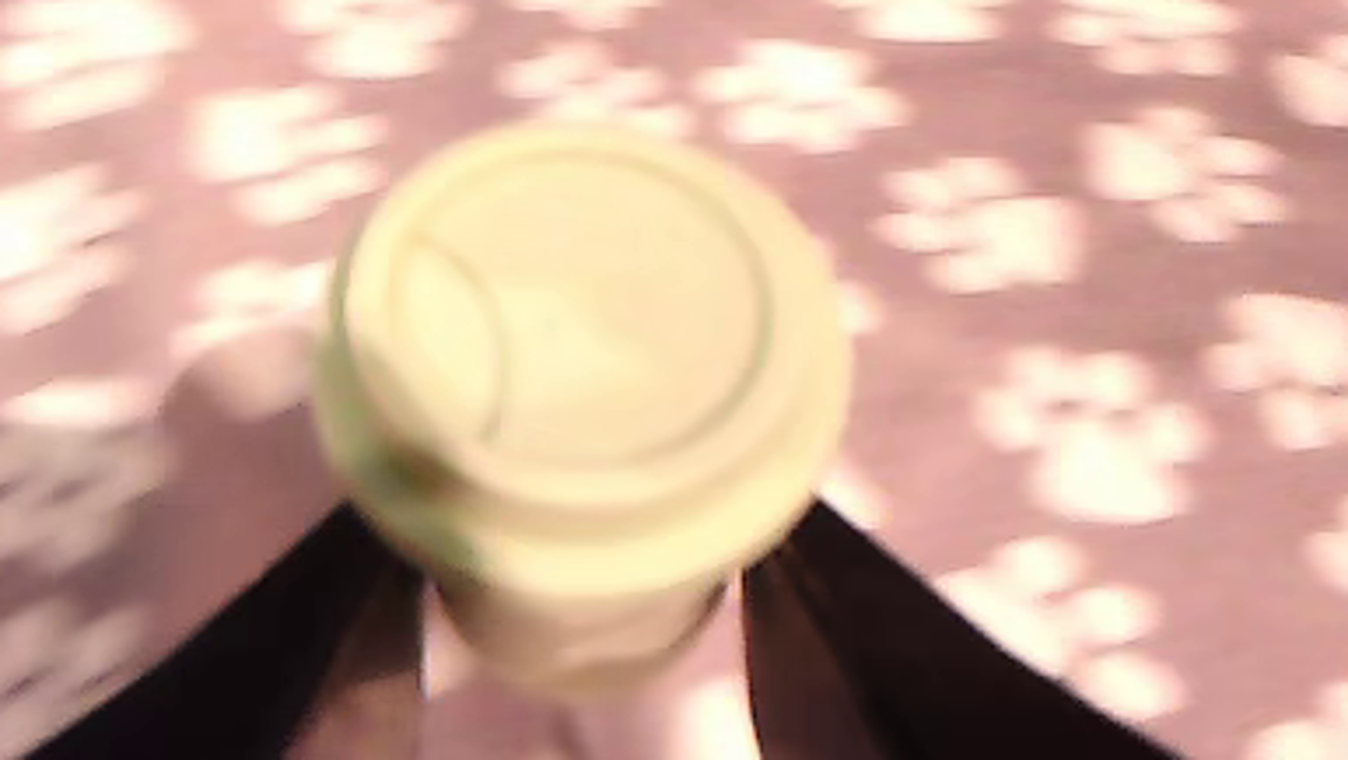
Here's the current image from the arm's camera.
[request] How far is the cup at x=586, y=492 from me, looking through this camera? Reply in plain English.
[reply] The depth of the cup at x=586, y=492 is 9.1 centimetres.
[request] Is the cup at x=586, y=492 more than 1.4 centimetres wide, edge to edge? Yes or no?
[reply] Yes
